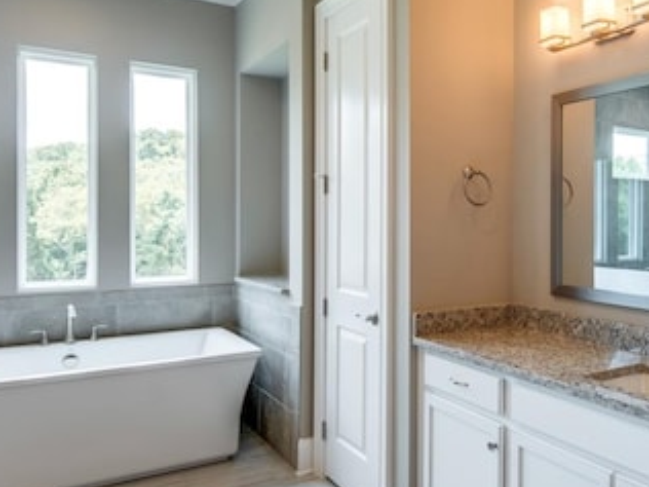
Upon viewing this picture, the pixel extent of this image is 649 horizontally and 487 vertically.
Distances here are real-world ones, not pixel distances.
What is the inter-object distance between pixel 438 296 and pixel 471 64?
1018 millimetres

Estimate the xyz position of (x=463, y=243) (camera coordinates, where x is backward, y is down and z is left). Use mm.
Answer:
(-2586, 0, -610)

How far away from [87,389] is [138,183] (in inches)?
59.5

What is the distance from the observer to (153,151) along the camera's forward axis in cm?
438

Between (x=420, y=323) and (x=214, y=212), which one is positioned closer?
(x=420, y=323)

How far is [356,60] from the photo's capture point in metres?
2.86

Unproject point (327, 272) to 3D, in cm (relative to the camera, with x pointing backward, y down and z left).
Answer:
(-315, 14, -4)

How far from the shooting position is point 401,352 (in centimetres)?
256

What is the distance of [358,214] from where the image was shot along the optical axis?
112 inches

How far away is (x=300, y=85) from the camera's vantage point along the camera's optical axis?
3.30m

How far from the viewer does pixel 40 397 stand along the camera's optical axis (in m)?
3.25

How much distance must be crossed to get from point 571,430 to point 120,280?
10.7 ft

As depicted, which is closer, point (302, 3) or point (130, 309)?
point (302, 3)

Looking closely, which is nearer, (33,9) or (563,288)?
(563,288)

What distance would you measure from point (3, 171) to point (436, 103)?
9.07 feet

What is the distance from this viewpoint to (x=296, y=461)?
339 cm

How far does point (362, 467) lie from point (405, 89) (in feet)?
5.71

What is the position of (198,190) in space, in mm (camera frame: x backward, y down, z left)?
(-4440, -374, 836)

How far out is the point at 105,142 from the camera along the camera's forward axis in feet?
13.9

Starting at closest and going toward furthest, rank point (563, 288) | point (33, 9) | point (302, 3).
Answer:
1. point (563, 288)
2. point (302, 3)
3. point (33, 9)

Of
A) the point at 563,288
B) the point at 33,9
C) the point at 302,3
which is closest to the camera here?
the point at 563,288

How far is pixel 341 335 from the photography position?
9.99 feet

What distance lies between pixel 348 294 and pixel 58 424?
5.16 feet
